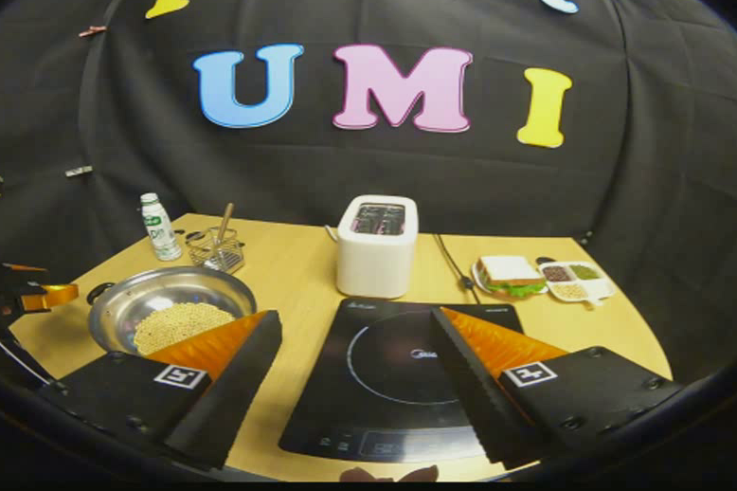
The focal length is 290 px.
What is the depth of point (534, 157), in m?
0.69
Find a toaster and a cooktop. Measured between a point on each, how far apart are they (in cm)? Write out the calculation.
Toaster: pixel (377, 245), depth ≈ 41.2 cm
Cooktop: pixel (391, 382), depth ≈ 26.3 cm
Gap in the image plane ≈ 16.2 cm
Depth gap = 41.2 - 26.3 = 14.9 cm
Straight-line distance = √(gap in the image plane² + depth gap²) = √(16.2² + 14.9²) = 22.0 cm
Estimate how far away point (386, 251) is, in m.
0.41
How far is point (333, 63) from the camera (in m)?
0.65
